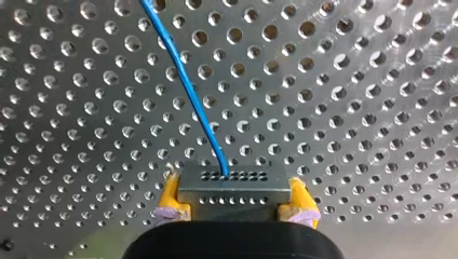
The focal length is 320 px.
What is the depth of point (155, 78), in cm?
20.1
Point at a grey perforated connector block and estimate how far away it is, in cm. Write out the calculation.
Position in the image: (242, 196)
Edge pixels: (178, 191), (289, 194)
Size in pixels = √((289 - 178)² + (194 - 191)²) = 111 px
Actual size ≈ 3.9 cm
Depth = focal length × actual size / size in pixels = 320 × 3.9 / 111 = 11.2 cm
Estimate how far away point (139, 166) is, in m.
0.242
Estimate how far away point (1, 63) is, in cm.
20.2
